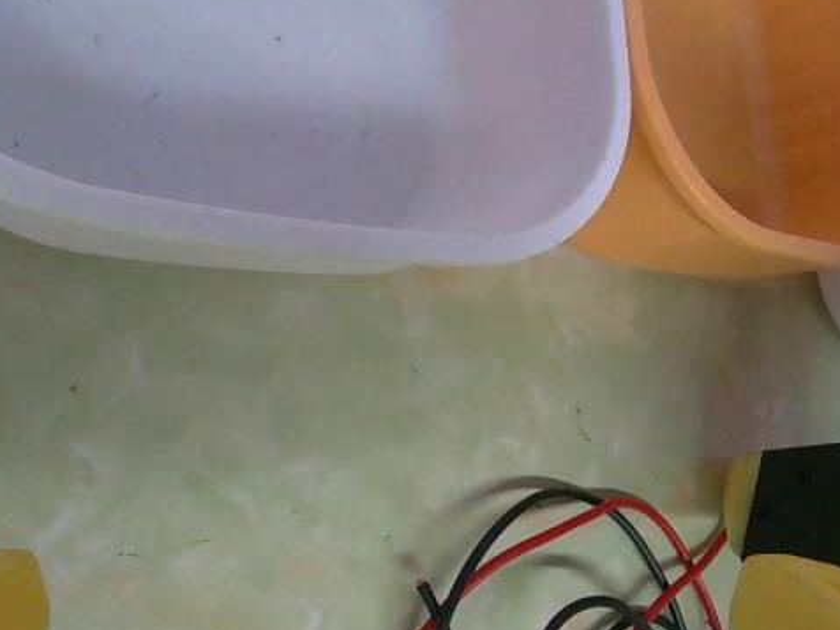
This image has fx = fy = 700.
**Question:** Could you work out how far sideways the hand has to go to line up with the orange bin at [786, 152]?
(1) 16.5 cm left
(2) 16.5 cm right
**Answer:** 2

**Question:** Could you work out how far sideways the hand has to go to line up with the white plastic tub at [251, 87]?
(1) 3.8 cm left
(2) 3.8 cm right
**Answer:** 1

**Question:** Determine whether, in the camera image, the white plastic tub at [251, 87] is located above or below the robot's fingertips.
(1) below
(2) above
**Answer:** 2

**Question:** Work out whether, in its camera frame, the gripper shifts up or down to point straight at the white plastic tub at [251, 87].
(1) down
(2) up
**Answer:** 2

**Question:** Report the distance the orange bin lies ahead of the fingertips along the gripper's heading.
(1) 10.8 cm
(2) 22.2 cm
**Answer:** 2

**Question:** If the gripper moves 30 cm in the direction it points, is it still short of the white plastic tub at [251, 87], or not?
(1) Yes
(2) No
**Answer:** 2

